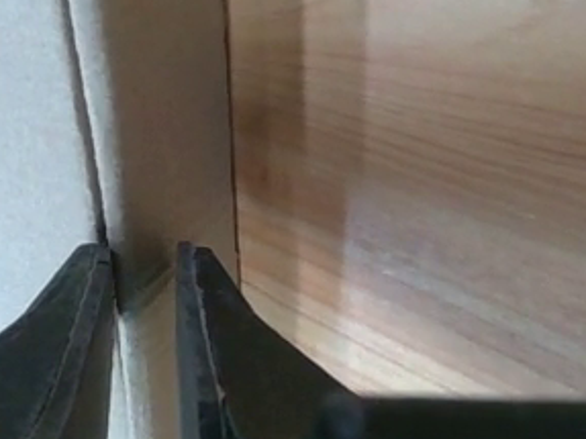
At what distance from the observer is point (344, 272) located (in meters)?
0.155

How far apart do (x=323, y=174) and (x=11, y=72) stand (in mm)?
53

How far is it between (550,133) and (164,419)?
9.7 centimetres

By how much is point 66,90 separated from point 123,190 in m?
0.019

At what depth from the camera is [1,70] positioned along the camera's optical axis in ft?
0.437

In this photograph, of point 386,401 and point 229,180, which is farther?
point 229,180

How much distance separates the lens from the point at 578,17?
0.104m

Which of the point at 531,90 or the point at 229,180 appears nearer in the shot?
the point at 531,90

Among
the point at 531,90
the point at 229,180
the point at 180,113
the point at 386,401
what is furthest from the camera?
the point at 229,180

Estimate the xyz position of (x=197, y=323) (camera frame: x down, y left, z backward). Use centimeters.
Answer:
(1.2, 1.2, -10.4)

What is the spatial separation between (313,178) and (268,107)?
0.014 m

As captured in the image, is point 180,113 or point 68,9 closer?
point 68,9

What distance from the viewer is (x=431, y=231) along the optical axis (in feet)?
0.447

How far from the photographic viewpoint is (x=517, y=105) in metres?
0.115

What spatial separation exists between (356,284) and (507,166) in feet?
0.137

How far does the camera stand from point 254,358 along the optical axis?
0.093 meters

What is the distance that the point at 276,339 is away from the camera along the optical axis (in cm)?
10.0

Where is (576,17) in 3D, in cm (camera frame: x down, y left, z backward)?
(-2.3, -3.1, -10.4)

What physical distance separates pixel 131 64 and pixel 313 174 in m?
0.037

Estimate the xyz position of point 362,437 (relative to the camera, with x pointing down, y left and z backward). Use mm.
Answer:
(8, -2, -35)

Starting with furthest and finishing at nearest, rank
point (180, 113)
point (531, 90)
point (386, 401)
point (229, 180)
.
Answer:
point (229, 180) → point (180, 113) → point (531, 90) → point (386, 401)

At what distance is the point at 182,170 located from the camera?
0.481 feet

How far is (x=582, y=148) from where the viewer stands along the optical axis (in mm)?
112
